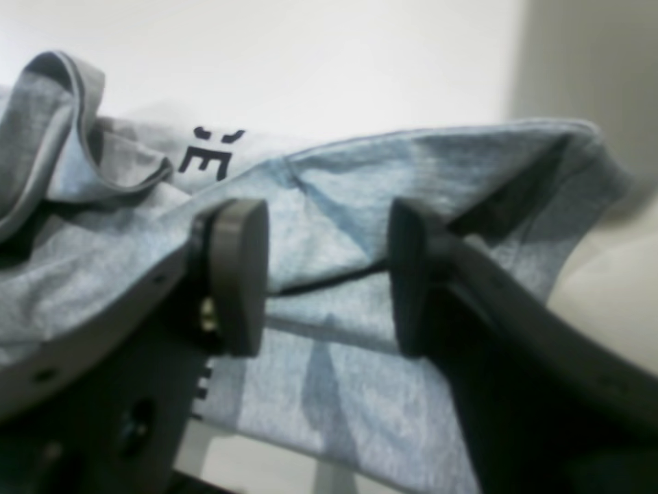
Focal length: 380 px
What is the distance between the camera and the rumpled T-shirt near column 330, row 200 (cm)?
18.4 centimeters.

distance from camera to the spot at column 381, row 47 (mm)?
220 millimeters from the camera.

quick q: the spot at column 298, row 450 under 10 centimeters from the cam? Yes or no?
no

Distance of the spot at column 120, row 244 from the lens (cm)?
The camera is 22.7 centimeters from the spot at column 120, row 244.

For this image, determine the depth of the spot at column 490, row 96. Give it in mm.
That's 201 millimeters.

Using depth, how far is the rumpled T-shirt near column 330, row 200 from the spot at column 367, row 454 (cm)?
Somewhere around 12.4 centimeters.

